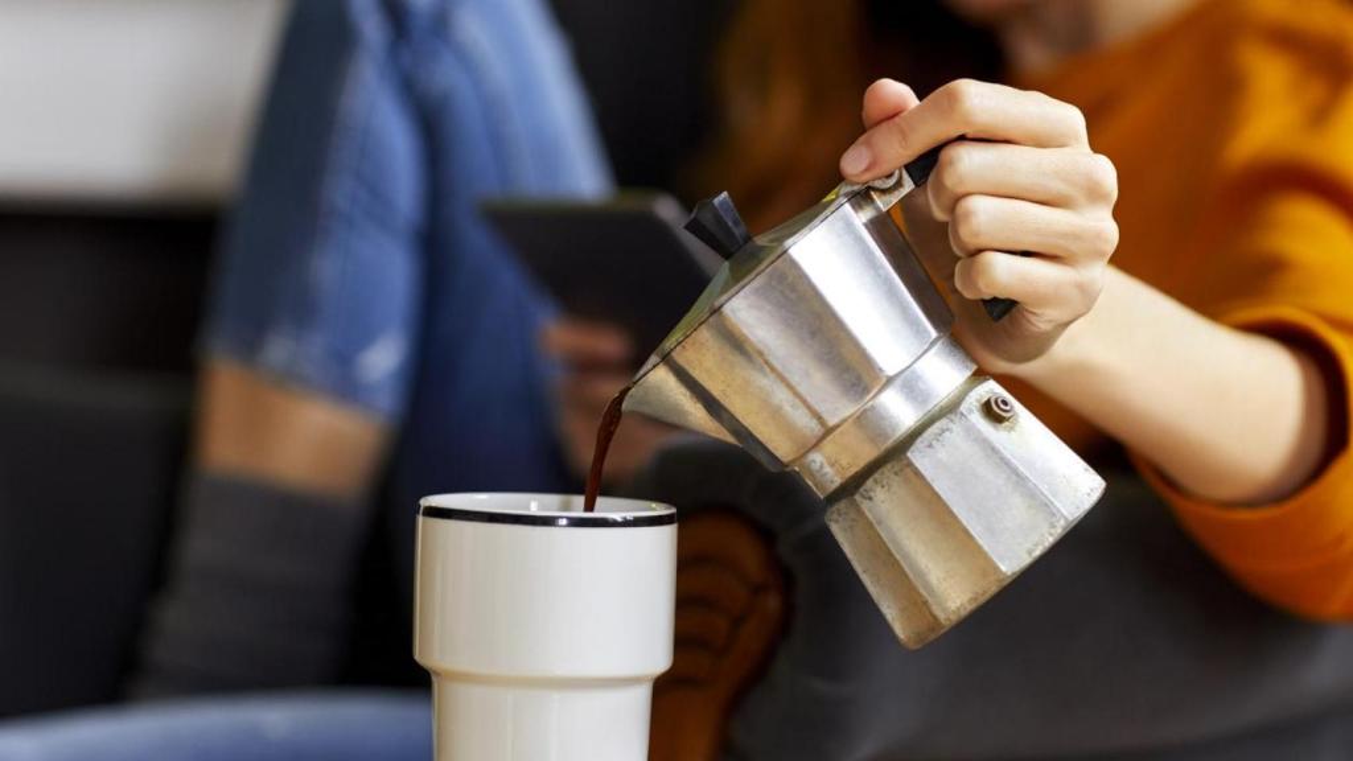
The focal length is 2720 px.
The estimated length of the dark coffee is 0.048 m.
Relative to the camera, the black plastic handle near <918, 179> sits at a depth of 0.982 m.
